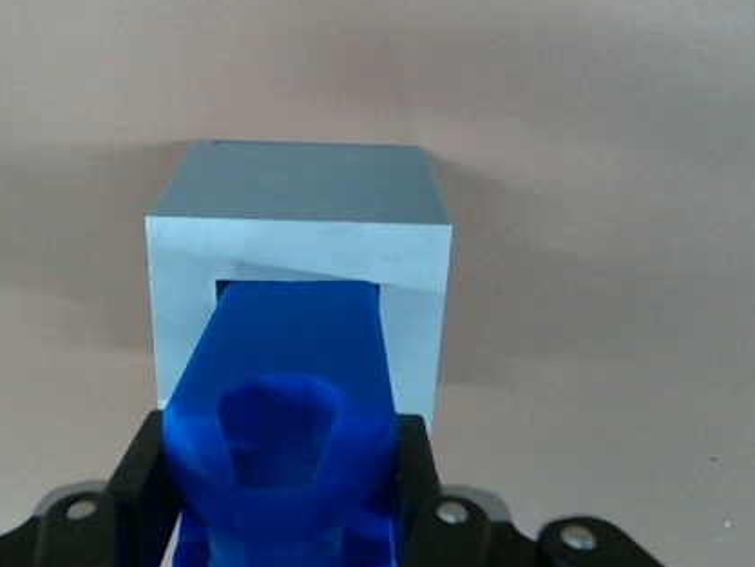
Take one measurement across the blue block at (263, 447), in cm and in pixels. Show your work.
Actual span ~ 4.5 cm
Opposite edges: (165, 447), (393, 447)
Span in the image = 393 - 165 = 228 px
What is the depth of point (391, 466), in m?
0.137
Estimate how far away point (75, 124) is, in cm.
27.1
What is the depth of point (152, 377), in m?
0.314
